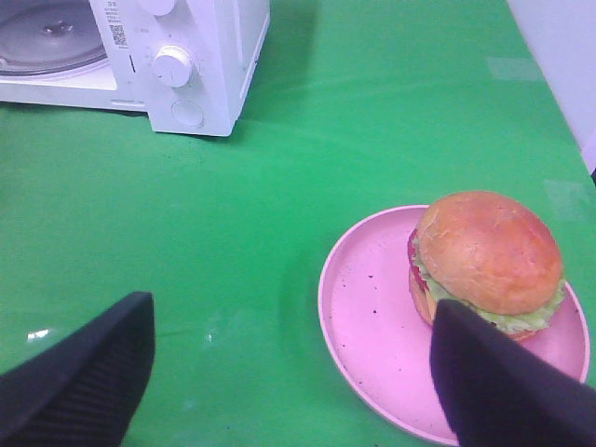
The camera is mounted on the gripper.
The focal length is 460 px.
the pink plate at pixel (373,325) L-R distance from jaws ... right by 7 cm
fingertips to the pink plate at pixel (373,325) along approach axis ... 24 cm
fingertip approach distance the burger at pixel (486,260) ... 20 cm
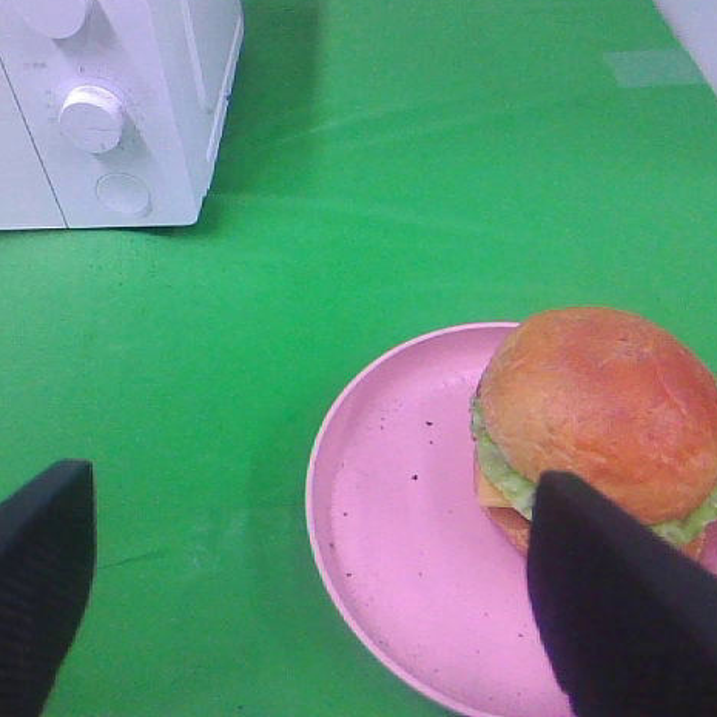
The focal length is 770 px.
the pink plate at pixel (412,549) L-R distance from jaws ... right by 5 cm
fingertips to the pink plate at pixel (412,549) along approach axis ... 21 cm
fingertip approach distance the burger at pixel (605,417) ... 17 cm
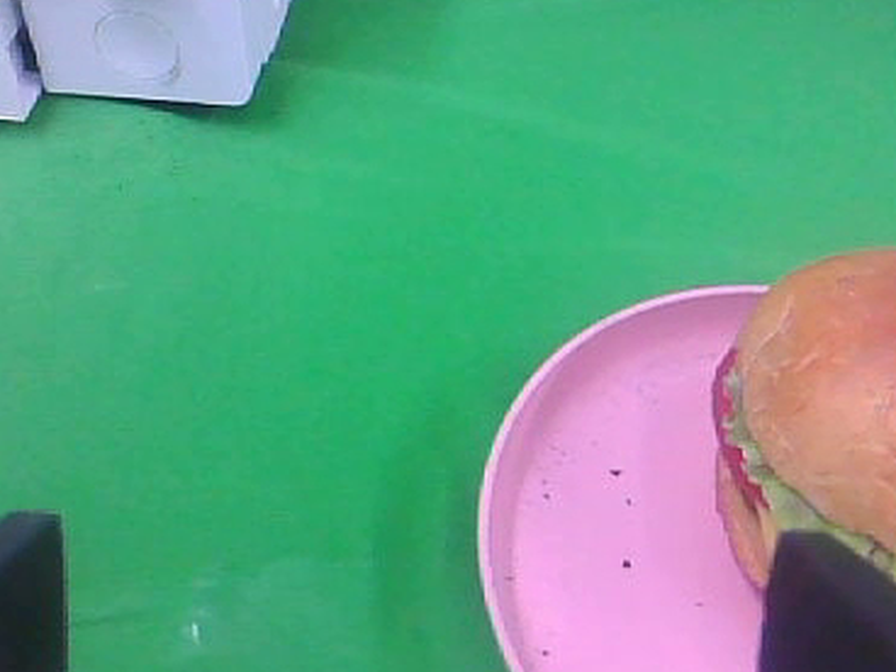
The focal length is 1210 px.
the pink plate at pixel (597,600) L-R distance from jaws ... right by 6 cm
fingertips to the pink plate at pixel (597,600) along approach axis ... 24 cm
